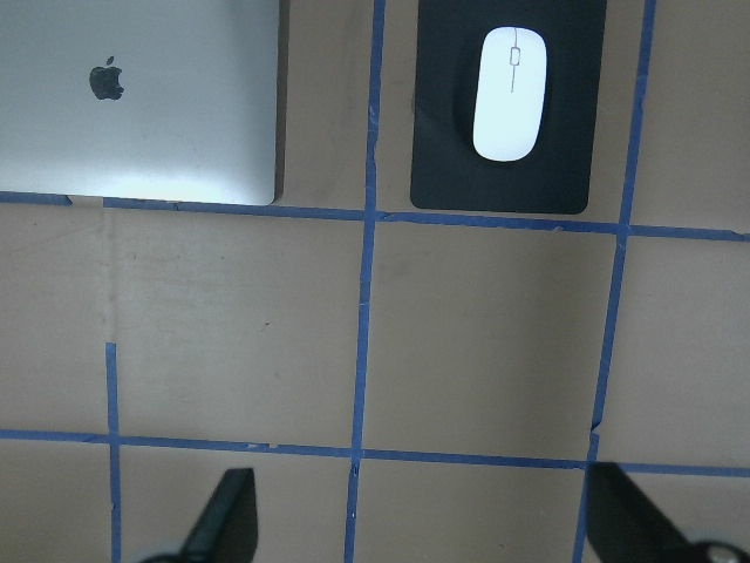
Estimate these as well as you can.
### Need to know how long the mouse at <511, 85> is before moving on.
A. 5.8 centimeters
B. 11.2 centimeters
B

